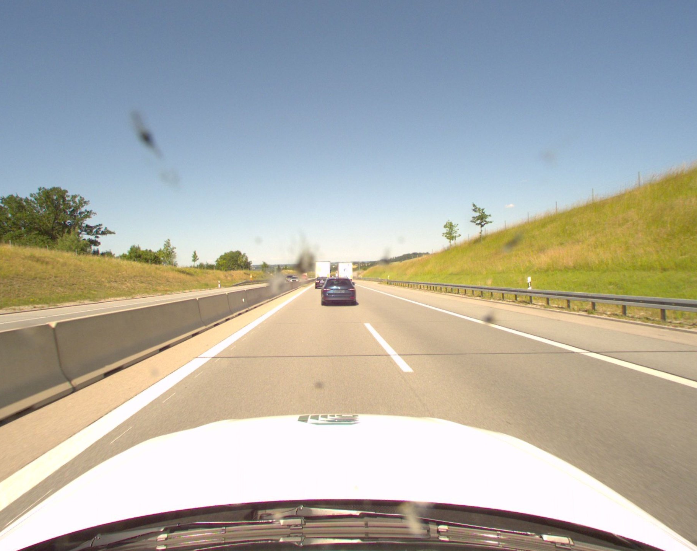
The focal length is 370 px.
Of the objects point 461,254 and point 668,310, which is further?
point 461,254

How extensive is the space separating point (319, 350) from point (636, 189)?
30244 mm

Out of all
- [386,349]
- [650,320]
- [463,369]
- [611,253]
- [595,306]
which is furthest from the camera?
[611,253]

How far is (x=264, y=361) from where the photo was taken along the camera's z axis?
6.66 m

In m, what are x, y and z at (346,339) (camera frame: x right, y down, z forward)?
(-0.09, 1.50, 8.78)

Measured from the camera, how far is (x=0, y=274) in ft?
79.1

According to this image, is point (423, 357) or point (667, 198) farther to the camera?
point (667, 198)

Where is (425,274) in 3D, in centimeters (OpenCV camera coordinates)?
(971, -14, 4882)

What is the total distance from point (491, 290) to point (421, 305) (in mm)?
5136

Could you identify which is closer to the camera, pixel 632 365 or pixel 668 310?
pixel 632 365

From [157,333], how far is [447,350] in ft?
20.6

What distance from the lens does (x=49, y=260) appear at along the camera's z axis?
32102 mm

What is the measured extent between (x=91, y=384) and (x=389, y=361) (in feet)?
15.8

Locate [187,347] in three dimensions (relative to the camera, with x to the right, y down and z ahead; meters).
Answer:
(-3.69, 1.61, 8.24)

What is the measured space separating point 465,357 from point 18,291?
29.5m

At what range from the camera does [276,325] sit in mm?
11451

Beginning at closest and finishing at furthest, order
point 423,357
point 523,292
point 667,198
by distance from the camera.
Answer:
1. point 423,357
2. point 523,292
3. point 667,198

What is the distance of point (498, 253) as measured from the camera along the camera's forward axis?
33.5 m

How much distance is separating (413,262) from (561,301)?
160 feet

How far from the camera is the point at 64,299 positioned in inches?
995

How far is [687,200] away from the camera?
21.2m

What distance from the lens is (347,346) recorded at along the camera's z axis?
802 centimetres

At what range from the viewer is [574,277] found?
19.1 meters
